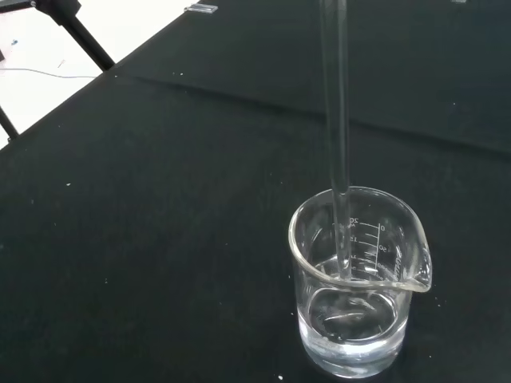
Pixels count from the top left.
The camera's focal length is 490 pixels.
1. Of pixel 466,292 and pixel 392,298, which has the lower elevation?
Pixel 466,292
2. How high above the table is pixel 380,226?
About 7.4 centimetres
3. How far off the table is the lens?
About 28.8 centimetres
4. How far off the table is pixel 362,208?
About 8.4 centimetres
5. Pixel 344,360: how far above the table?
About 2.0 centimetres
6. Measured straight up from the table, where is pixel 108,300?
About 0.0 centimetres
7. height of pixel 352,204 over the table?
About 8.6 centimetres
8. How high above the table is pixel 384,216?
About 8.3 centimetres
